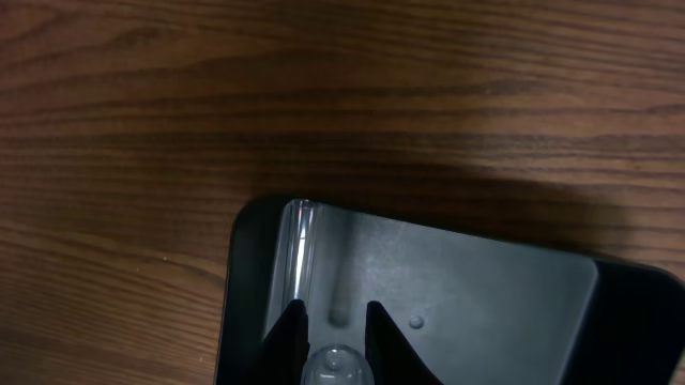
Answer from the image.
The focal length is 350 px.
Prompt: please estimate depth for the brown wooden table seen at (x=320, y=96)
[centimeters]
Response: ~17.6 centimeters

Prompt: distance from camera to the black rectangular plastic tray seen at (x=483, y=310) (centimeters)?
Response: ~18.4 centimeters

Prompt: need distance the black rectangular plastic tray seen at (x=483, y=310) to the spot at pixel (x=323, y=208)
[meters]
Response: ~0.101 meters

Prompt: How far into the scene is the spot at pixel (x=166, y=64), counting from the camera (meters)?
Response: ~0.182 meters

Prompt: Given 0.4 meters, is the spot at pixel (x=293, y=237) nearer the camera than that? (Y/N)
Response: Y

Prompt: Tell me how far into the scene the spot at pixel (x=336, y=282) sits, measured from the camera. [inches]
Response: ~7.4 inches

